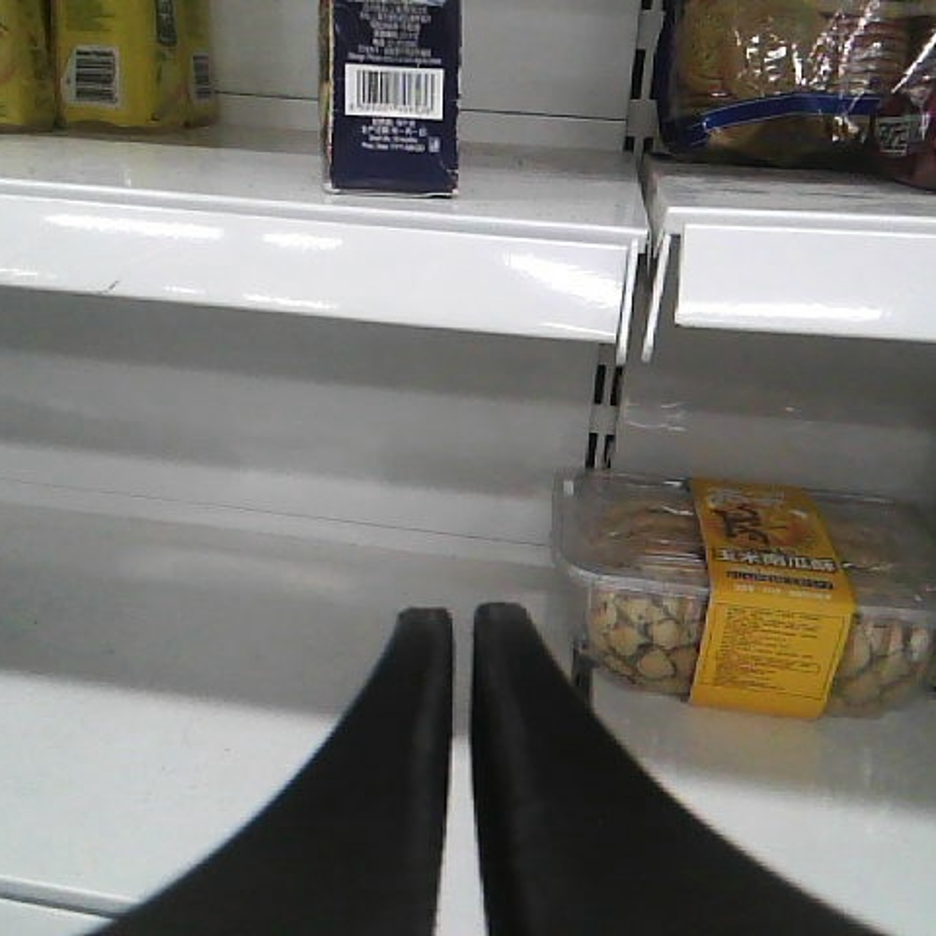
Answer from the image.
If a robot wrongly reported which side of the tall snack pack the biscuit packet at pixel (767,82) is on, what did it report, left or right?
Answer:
Left.
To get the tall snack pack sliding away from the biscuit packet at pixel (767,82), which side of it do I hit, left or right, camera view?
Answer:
Right.
